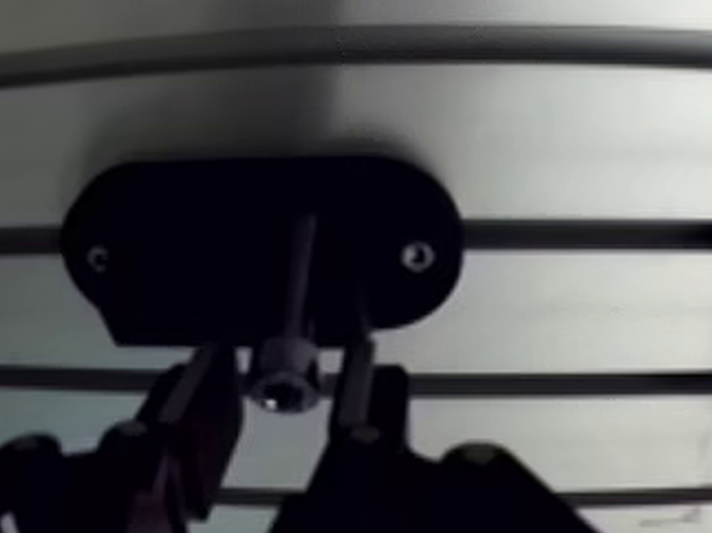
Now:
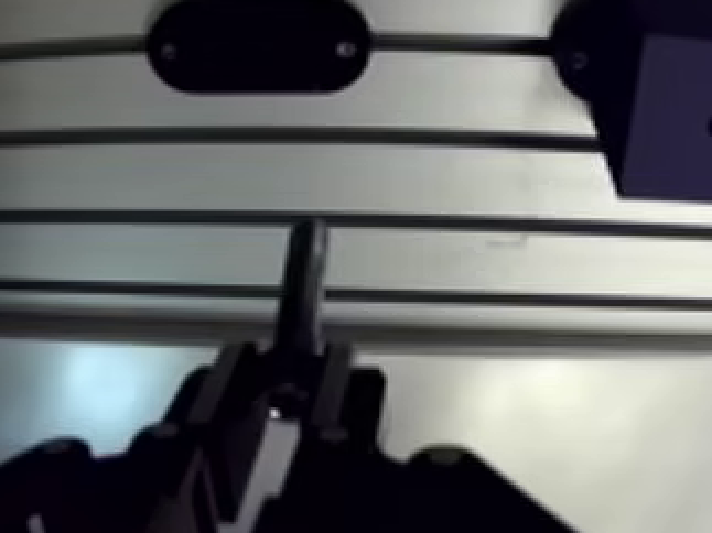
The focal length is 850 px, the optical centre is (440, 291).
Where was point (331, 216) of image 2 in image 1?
hidden
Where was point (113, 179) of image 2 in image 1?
hidden
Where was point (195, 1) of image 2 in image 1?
[144, 164]
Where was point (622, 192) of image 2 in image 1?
out of view
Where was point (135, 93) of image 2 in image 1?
[58, 316]
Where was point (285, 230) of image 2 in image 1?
hidden
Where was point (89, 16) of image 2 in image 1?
out of view
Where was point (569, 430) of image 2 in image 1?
out of view
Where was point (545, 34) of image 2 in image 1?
out of view
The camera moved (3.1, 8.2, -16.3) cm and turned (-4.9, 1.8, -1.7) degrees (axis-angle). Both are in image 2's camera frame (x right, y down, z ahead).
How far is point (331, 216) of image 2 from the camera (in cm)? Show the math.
Same point in image 1: hidden, so can't triangulate
Depth by eye ≈ 44.0 cm
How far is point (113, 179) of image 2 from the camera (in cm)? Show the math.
Same point in image 1: hidden, so can't triangulate
Depth by eye ≈ 41.8 cm
